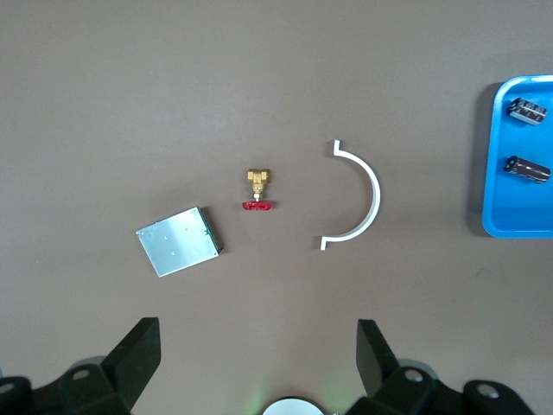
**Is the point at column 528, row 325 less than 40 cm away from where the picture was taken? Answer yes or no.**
no

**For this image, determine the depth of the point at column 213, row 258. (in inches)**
approximately 25.9 in

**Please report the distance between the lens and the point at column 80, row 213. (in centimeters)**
approximately 65.9 cm

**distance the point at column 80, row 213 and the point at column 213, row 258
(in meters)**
approximately 0.279 m

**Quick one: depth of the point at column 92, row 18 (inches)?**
approximately 22.6 in

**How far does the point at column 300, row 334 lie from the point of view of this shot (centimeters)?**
approximately 67.9 cm

